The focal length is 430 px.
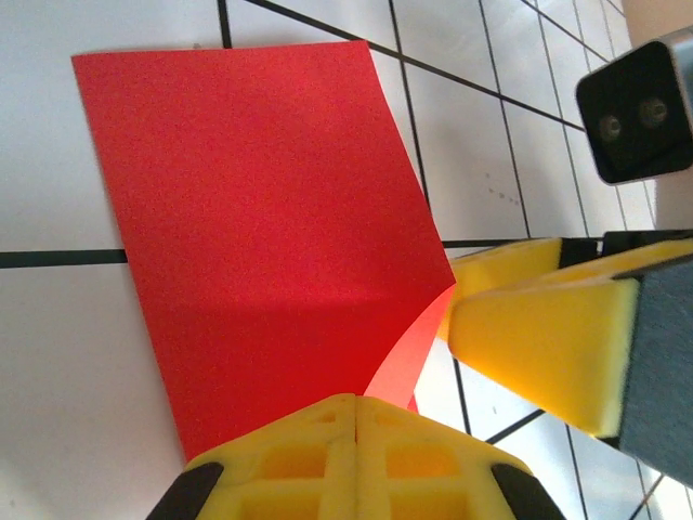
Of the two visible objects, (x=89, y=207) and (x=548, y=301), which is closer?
(x=548, y=301)

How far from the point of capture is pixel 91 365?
0.360 feet

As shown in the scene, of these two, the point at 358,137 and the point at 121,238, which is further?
the point at 358,137

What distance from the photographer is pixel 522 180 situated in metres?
0.285

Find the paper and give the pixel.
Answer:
(261, 217)

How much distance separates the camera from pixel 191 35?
0.145 m

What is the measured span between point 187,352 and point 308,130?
0.083 meters

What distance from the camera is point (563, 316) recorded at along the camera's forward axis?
0.091 metres

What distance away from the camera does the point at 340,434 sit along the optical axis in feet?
0.240

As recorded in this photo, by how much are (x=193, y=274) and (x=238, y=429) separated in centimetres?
4.7

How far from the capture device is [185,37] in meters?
0.144

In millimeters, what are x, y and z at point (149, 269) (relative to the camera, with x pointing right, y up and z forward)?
(-56, -2, 122)

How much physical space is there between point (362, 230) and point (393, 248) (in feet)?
0.041

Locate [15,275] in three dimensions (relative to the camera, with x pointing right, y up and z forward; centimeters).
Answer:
(-8.0, -0.3, 10.3)

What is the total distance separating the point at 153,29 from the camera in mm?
137

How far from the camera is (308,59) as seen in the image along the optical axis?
15.7 centimetres

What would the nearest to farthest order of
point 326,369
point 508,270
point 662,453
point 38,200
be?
point 662,453 → point 38,200 → point 326,369 → point 508,270

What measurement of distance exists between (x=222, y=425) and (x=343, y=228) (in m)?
0.072
